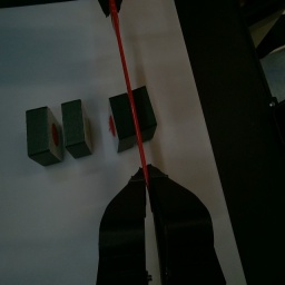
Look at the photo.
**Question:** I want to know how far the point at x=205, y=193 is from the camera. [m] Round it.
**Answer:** 0.20 m

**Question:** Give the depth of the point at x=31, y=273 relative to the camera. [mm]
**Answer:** 166 mm

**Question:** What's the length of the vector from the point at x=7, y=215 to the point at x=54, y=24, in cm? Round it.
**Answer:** 19 cm

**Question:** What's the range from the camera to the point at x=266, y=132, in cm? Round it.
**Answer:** 23 cm

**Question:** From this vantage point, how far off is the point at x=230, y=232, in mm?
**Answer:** 191 mm

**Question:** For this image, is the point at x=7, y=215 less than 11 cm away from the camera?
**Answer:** nope

